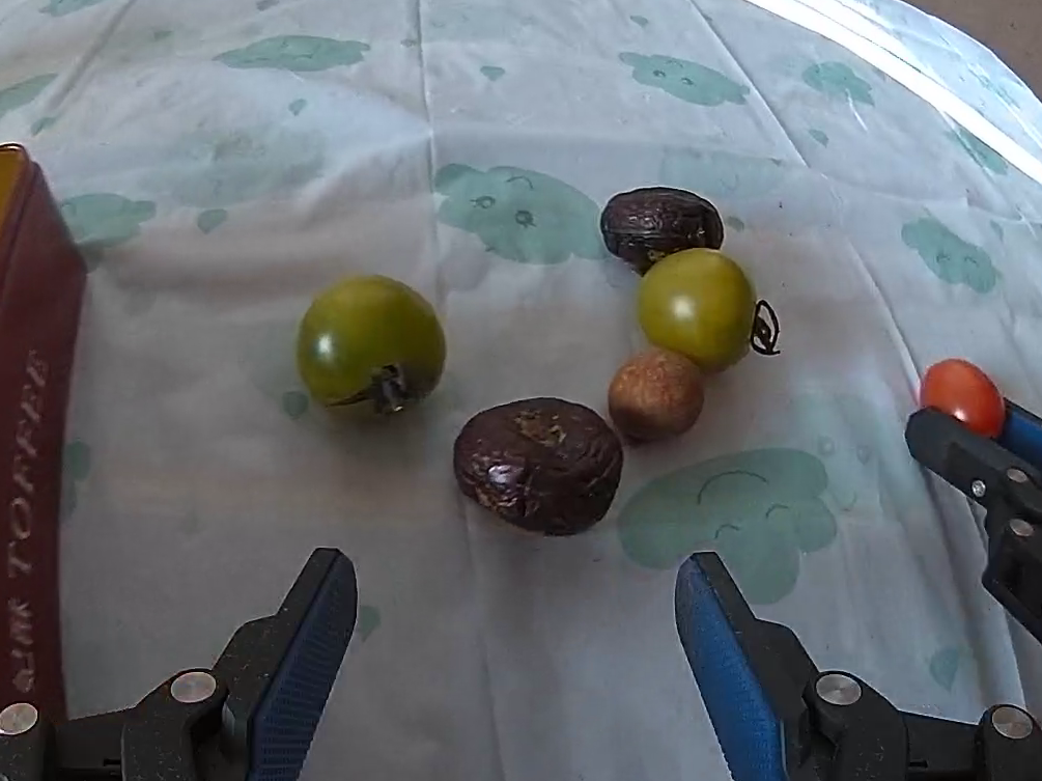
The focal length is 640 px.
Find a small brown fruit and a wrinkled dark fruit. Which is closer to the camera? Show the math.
Small brown fruit: pixel (656, 393), depth ≈ 15.8 cm
Wrinkled dark fruit: pixel (537, 466), depth ≈ 13.5 cm
Comparison: 13.5 < 15.8
Closer to the camera: wrinkled dark fruit
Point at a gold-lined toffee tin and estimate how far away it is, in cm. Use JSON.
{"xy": [11, 418], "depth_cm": 11.5}
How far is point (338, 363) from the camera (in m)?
0.140
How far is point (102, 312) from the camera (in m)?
0.167
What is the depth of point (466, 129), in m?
0.227
